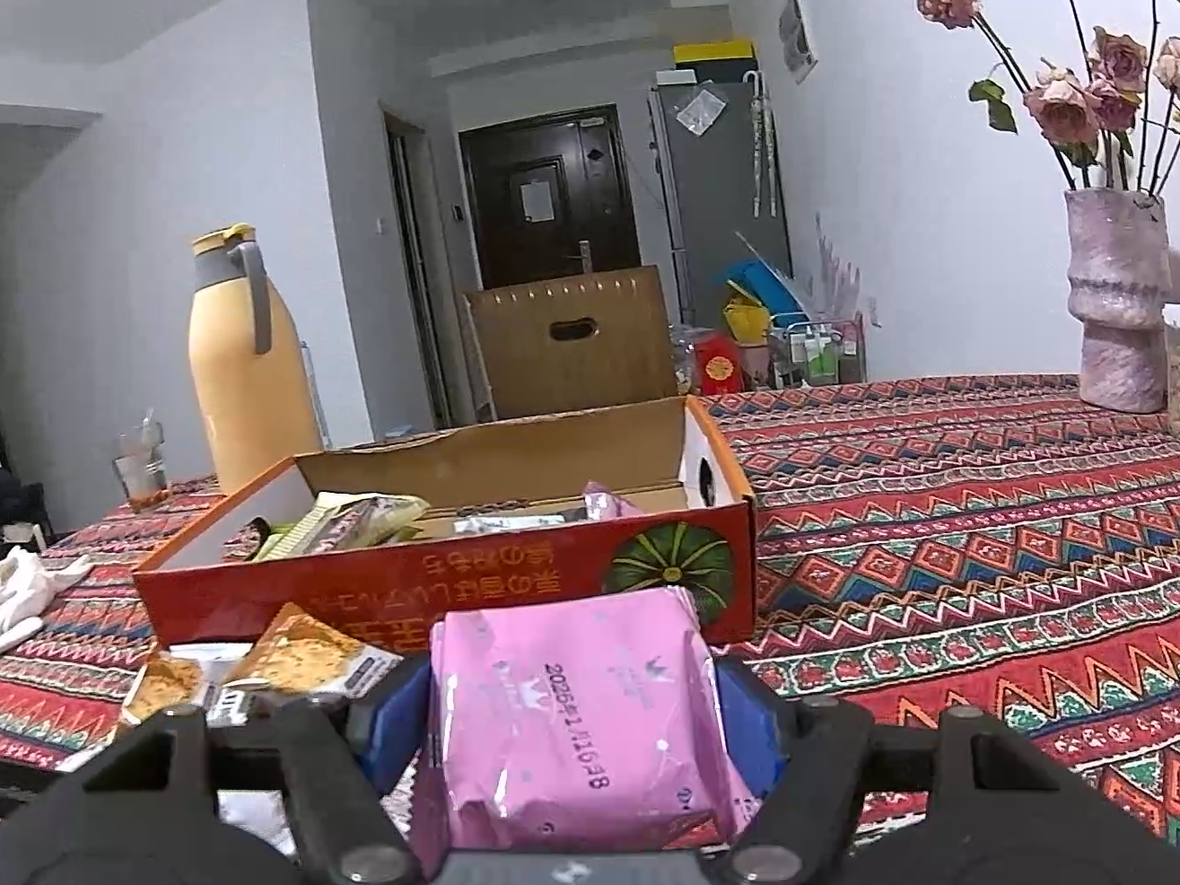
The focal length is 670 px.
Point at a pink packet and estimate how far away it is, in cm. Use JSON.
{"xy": [573, 727], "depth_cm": 11.5}
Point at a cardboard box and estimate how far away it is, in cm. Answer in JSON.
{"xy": [663, 456], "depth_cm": 49.5}
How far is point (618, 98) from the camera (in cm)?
412.0
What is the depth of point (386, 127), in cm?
319.3
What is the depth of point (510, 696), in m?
0.120
